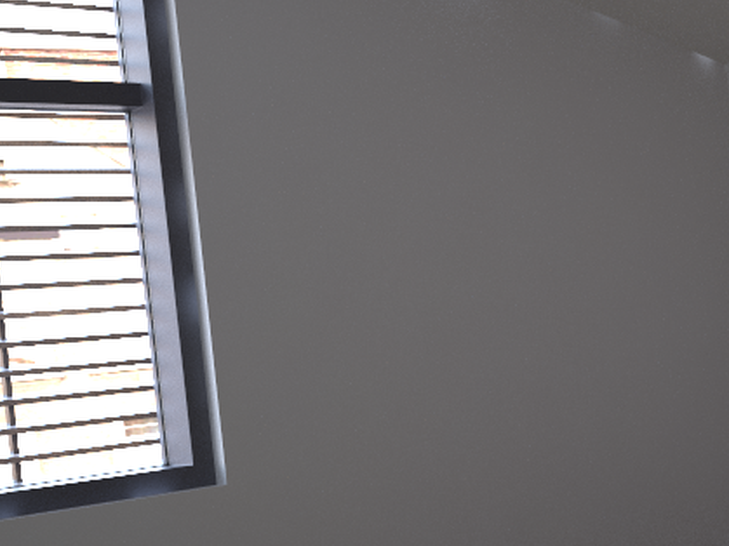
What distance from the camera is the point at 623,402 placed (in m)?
4.79

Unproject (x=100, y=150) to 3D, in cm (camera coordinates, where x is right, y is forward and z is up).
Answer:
(-66, 405, 31)

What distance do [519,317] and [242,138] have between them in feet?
3.37

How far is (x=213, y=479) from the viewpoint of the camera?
3.99m

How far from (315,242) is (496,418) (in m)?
0.78

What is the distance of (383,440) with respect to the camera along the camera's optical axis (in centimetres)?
425

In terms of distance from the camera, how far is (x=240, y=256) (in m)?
4.05

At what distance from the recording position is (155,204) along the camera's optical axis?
404 cm

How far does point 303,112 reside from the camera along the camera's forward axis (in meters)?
4.21

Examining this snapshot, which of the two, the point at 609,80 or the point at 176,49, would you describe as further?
the point at 609,80

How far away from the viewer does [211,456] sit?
13.1 feet

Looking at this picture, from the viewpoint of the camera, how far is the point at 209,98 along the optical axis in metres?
4.05

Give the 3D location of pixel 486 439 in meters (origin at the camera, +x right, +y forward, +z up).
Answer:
(0.35, 4.46, -0.48)

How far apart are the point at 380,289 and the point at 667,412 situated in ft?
3.89

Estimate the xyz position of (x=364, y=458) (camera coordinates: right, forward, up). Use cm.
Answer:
(0, 420, -50)

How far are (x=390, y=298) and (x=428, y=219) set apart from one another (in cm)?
27

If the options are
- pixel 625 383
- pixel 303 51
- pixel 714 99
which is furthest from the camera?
pixel 714 99

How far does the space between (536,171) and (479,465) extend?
920 millimetres

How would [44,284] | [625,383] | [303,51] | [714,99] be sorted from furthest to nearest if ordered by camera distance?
[714,99] > [625,383] > [303,51] > [44,284]

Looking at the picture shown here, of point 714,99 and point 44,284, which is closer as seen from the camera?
point 44,284

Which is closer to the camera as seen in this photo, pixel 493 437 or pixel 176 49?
pixel 176 49

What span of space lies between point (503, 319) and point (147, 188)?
1.12 metres

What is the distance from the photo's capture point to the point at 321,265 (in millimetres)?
4189
